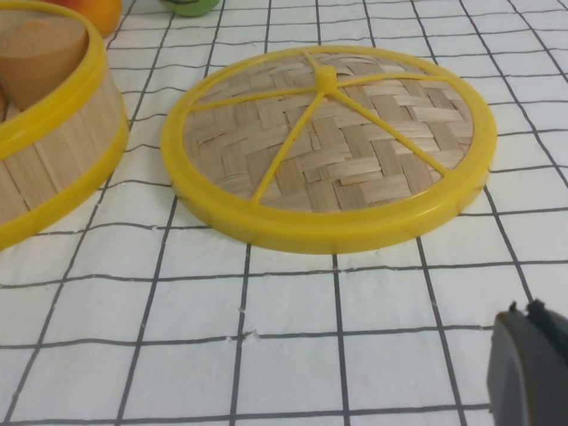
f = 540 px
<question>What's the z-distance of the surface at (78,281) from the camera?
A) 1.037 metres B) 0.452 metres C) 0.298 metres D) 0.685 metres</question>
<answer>C)</answer>
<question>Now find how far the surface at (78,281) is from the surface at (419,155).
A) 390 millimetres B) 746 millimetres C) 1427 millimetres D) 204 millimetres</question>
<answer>D)</answer>
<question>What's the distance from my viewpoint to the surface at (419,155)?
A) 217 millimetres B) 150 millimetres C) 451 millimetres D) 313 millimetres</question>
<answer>D)</answer>
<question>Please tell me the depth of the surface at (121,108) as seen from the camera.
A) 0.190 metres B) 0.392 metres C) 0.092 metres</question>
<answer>B)</answer>
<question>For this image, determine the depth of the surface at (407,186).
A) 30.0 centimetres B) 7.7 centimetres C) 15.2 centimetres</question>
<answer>A)</answer>
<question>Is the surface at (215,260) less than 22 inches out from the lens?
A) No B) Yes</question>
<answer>B)</answer>
